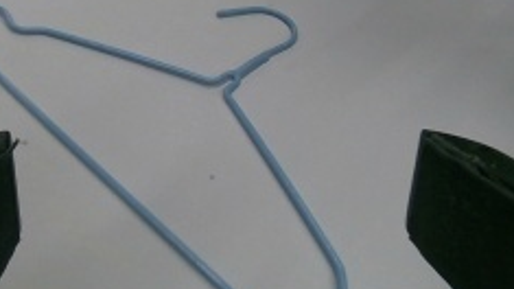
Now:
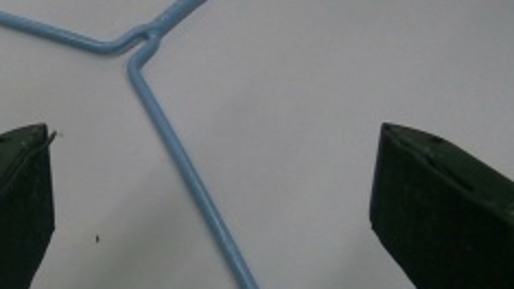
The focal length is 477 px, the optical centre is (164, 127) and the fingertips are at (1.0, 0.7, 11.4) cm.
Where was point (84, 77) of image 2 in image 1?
[197, 97]
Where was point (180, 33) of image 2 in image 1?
[253, 78]
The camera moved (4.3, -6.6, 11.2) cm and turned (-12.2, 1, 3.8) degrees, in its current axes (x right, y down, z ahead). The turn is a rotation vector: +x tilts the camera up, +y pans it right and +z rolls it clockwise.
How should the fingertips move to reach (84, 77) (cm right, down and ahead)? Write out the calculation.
Same point in image 1: (197, 97)
Lens distortion: small
With the camera's turn undone = (197, 97) rotated by (12.2, -1, -3.8) degrees = (184, -10)
Shift in x = 184 − 84 = 100 px
Pixels from centre = 184 − 164 = 20 px
Depth = (focal length × move right − pixels from centre × move ahead) ÷ shift = (477 × 4.3 − 20 × 11.2) ÷ 100 = (2051.1 − 224) ÷ 100 = 1827.1 ÷ 100 = 18.3 cm
Right of the camera = (x − centre x) × depth ÷ focal length = (84 − 164) × 18.3 ÷ 477 = -3.1 cm
Down from the camera = (y − centre y) × depth ÷ focal length = (77 − 127) × 18.3 ÷ 477 = -1.9 cm
From the fingertips = (right, down, depth) − fingertips = (-3.1, -1.9, 18.3) − (1.0, 0.7, 11.4) = (-4.1, -2.6, 6.9) cm
Between the fingers? no
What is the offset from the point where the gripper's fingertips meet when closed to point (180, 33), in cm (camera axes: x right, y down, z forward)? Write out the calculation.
Same point in image 1: (253, 78)
Lens distortion: small
With the camera's turn undone = (253, 78) rotated by (12.2, -1, -3.8) degrees = (241, -34)
Shift in y = -34 − 33 = -67 px
Pixels from centre = -34 − 127 = -161 px
Depth = (focal length × move down − pixels from centre × move ahead) ÷ shift = (477 × (-6.6) − (-161) × 11.2) ÷ (-67) = (-3148.2 − (-1803.2)) ÷ (-67) = -1345 ÷ (-67) = 20.1 cm
Right of the camera = (x − centre x) × depth ÷ focal length = (180 − 164) × 20.1 ÷ 477 = 0.7 cm
Down from the camera = (y − centre y) × depth ÷ focal length = (33 − 127) × 20.1 ÷ 477 = -4.0 cm
From the fingertips = (right, down, depth) − fingertips = (0.7, -4.0, 20.1) − (1.0, 0.7, 11.4) = (-0.3, -4.7, 8.7) cm
Between the fingers? no
